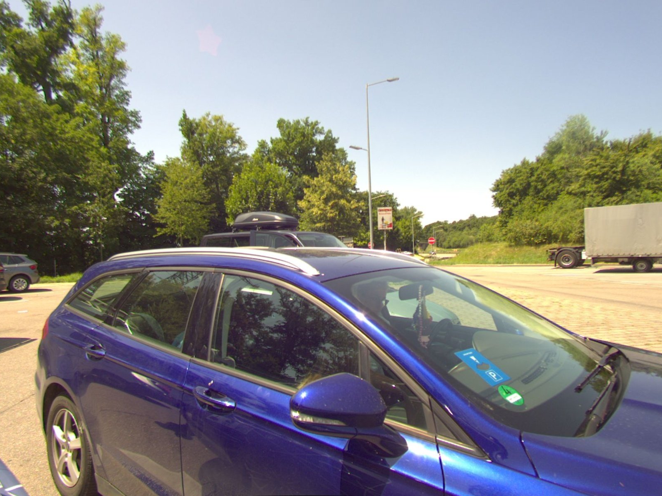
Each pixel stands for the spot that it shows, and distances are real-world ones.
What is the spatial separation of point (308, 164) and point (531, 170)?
36.5 metres

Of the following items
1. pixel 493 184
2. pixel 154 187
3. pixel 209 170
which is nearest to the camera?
pixel 154 187

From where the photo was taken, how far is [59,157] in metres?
25.7

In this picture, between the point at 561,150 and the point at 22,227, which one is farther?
the point at 561,150

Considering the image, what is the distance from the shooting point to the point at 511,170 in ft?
168

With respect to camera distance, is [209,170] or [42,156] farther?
[209,170]

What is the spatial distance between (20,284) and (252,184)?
835 inches

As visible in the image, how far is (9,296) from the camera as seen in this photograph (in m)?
14.2

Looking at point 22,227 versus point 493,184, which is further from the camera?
point 493,184

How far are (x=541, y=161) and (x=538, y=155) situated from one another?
0.95 meters

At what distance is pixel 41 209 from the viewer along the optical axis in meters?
24.0

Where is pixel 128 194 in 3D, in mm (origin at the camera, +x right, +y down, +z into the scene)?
(-18526, -4748, 36702)

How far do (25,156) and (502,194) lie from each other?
1791 inches

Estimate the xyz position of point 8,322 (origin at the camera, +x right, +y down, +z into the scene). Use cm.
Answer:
(-709, 159, 869)

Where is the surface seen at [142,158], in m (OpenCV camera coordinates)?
(-19.83, -9.16, 42.40)

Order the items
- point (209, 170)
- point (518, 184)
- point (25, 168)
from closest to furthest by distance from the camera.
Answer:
point (25, 168), point (209, 170), point (518, 184)

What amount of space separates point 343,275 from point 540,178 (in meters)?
49.9

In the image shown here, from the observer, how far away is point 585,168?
40122 mm

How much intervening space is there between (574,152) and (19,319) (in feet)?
160

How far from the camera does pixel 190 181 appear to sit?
30653 mm

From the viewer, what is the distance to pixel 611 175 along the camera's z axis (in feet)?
118

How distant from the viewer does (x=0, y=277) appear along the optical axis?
1271 centimetres

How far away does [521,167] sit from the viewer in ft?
162
